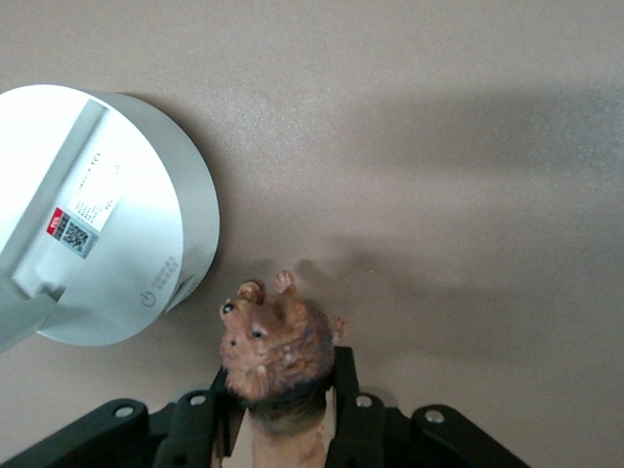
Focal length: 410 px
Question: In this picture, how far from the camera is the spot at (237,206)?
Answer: 7.8in

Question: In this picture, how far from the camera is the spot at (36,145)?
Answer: 6.9in

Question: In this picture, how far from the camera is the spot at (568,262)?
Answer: 6.9in

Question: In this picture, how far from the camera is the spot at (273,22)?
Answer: 6.9in

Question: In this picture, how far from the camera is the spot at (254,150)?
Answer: 7.5in

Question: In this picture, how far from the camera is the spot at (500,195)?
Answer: 6.9in

